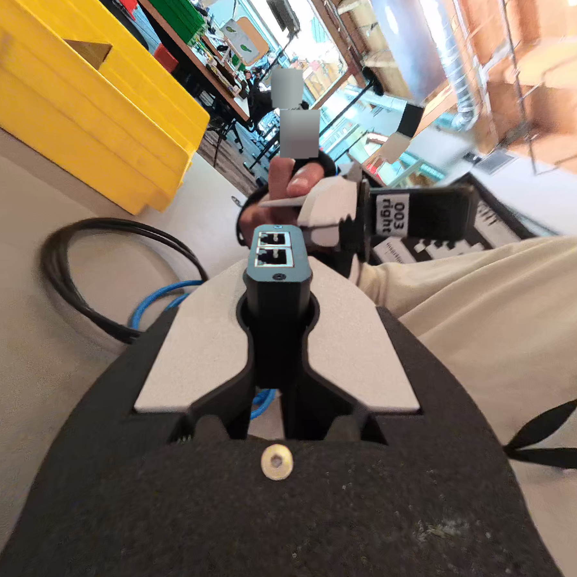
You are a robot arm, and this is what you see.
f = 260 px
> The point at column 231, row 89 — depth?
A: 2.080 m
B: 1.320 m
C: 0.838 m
B
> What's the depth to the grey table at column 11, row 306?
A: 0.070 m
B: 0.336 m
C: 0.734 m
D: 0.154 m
D
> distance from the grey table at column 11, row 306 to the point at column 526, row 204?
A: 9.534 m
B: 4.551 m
B
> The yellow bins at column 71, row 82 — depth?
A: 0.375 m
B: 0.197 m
B
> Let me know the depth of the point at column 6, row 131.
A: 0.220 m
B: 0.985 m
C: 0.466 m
A
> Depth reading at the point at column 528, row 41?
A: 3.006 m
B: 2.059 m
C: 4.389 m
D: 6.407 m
A
